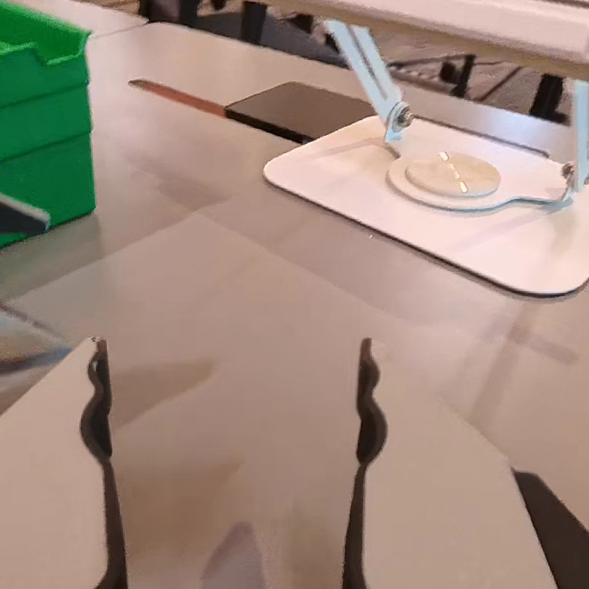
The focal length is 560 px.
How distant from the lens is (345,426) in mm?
238

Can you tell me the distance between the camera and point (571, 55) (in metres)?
0.25

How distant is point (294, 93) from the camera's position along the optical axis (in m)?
0.57

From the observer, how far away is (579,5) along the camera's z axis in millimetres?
252

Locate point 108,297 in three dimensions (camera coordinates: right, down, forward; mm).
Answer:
(-103, 4, 302)

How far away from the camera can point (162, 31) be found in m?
0.74

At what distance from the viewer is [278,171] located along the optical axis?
42.8 centimetres

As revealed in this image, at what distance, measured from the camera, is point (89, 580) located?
64 millimetres

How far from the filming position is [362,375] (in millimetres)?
128

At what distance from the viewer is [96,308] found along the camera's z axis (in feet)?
0.96
